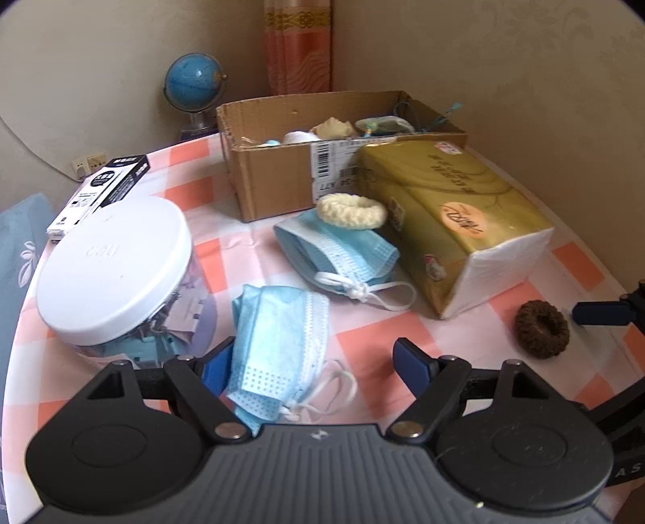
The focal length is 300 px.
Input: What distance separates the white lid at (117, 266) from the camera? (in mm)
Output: ~119 millimetres
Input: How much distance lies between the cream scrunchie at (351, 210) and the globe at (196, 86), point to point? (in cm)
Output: ~89.8 centimetres
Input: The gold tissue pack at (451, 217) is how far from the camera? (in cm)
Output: ~15.4 centimetres
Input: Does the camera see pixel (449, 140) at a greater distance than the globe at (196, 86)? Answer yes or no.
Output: no
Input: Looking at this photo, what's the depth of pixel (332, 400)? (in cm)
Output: ~14.5 centimetres
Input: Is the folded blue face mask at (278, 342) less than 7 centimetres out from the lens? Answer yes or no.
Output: no
